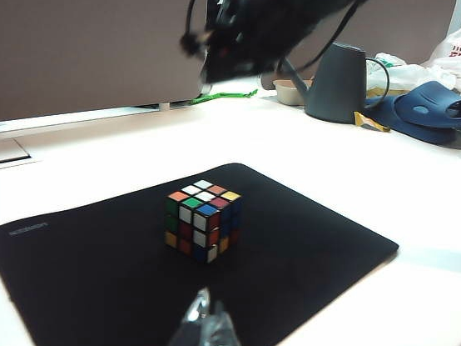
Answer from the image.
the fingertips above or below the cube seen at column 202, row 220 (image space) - below
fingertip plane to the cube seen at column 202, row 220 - 0.23 m
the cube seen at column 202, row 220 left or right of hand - left
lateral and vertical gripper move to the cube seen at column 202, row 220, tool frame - 0.03 m left; 0.15 m down
